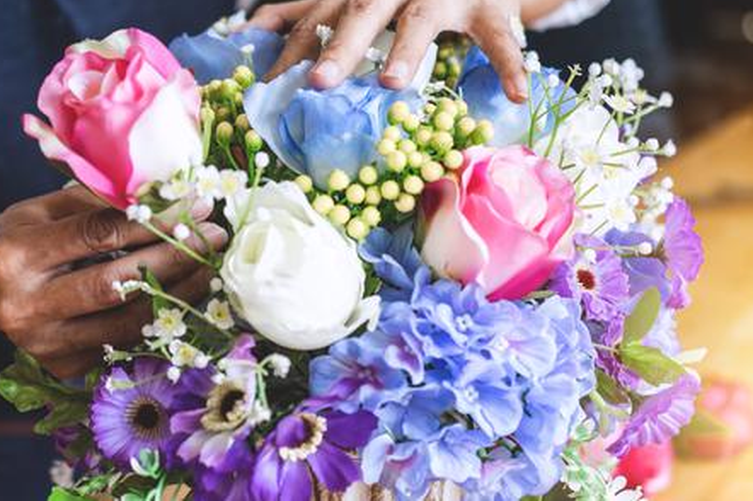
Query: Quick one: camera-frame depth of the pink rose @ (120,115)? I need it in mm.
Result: In this image, the depth of the pink rose @ (120,115) is roughly 948 millimeters.
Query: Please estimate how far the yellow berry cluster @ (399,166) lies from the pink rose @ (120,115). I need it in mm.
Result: Between the yellow berry cluster @ (399,166) and the pink rose @ (120,115), the distance is 145 millimeters.
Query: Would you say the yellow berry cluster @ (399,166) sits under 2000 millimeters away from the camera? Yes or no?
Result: Yes.
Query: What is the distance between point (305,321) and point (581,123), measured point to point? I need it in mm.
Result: Point (305,321) and point (581,123) are 216 millimeters apart.
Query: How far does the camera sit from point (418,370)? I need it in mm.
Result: The camera is separated from point (418,370) by 932 millimeters.
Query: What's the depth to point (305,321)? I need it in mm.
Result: The depth of point (305,321) is 926 millimeters.
